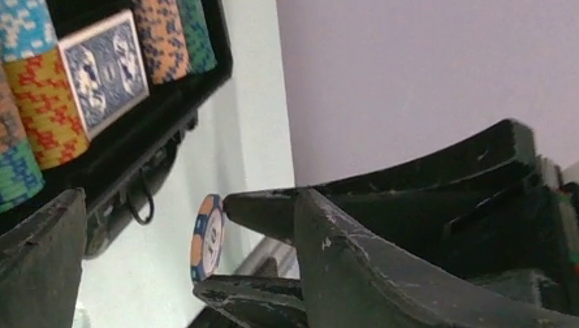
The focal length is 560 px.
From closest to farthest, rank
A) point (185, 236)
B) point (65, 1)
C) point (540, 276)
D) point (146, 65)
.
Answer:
1. point (540, 276)
2. point (65, 1)
3. point (146, 65)
4. point (185, 236)

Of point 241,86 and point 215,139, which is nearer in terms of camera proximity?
point 215,139

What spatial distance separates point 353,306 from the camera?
0.095m

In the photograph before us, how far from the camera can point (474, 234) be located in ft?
0.720

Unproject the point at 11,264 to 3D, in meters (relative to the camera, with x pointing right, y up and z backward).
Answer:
(-0.046, -0.017, -0.087)

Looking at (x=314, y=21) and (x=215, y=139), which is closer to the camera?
(x=215, y=139)

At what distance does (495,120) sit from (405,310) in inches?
31.42

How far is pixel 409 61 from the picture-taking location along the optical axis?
2.718ft

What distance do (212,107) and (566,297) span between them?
455 mm

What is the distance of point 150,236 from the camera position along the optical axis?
0.464 metres

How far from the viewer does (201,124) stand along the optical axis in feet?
1.840

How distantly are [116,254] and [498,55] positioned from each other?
599 mm

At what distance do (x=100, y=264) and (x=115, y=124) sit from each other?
10.6cm

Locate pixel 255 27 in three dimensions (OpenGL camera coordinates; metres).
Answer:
(-0.046, 0.178, -0.725)

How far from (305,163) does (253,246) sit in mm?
254

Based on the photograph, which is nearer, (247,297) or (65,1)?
(247,297)

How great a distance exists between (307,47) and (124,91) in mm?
516

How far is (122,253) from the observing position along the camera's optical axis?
42.3 cm

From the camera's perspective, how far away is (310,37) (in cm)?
85.3

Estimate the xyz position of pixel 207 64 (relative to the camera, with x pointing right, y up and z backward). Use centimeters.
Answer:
(-7.0, 8.4, -46.6)

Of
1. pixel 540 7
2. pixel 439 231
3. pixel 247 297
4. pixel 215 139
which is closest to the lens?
pixel 247 297

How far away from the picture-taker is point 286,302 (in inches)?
8.25

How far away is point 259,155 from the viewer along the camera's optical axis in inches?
28.64
